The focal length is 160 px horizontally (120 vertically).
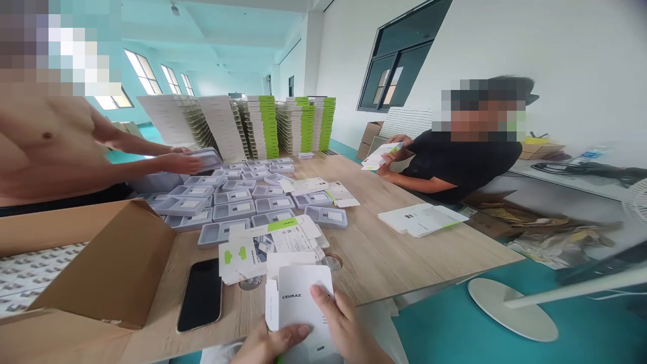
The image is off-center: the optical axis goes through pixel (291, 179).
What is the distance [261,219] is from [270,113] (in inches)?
30.33

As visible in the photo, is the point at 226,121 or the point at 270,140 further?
the point at 270,140

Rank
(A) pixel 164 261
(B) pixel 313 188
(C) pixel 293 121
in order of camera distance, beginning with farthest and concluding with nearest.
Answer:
(C) pixel 293 121
(B) pixel 313 188
(A) pixel 164 261

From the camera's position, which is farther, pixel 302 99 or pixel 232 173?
pixel 302 99

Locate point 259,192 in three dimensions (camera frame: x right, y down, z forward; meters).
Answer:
(-0.134, 0.073, 0.654)

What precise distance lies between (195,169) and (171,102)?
0.482 meters

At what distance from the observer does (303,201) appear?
608mm

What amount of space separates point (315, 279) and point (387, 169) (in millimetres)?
702

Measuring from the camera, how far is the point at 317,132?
112.9cm

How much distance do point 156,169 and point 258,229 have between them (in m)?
0.401

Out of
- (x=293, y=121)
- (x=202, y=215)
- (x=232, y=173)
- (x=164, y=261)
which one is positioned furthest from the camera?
(x=293, y=121)

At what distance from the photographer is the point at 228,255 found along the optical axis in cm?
36.6

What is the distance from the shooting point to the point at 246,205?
1.887 ft

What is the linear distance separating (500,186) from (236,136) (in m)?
2.296

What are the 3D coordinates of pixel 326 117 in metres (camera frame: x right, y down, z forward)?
(0.244, -0.561, 1.076)

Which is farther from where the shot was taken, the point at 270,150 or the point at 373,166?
the point at 270,150

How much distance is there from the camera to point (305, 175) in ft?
2.761

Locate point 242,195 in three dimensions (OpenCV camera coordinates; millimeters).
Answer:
(-197, 85, 638)

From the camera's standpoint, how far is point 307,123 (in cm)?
100.3

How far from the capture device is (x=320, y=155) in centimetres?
114.3

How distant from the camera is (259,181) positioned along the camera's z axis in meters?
0.776

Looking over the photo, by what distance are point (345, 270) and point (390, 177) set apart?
0.602 m

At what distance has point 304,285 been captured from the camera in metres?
0.254
